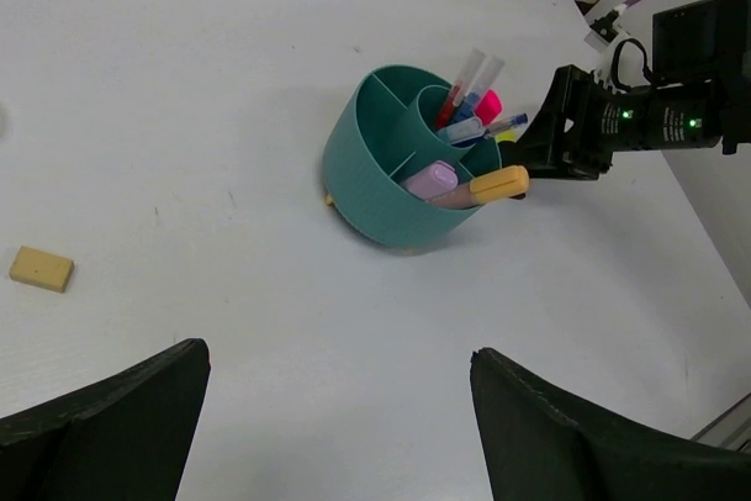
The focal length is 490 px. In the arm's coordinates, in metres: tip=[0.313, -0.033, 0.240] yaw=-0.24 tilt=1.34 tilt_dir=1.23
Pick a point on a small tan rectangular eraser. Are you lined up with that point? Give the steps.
Small tan rectangular eraser: pixel (37, 268)
Where the gripper would land, going straight down: (213, 449)
Offset right in the image ≈ -0.134 m
Offset up in the image ≈ 0.105 m
Image right, in the arm's axes = (cos(yaw), sin(yaw)) = (cos(-0.24), sin(-0.24)) = (0.971, -0.238)
Image up, in the arm's axes = (-sin(yaw), cos(yaw)) = (0.238, 0.971)
Move = offset right * image right + offset up * image up = -0.134 * (0.971, -0.238) + 0.105 * (0.238, 0.971) = (-0.105, 0.134) m
New position = tip + move = (0.313, -0.033) + (-0.105, 0.134) = (0.208, 0.101) m
Distance to move = sqrt((-0.105)^2 + 0.134^2) = 0.170 m
Lined up (within 0.02 m)? 0.170 >= 0.02, so no
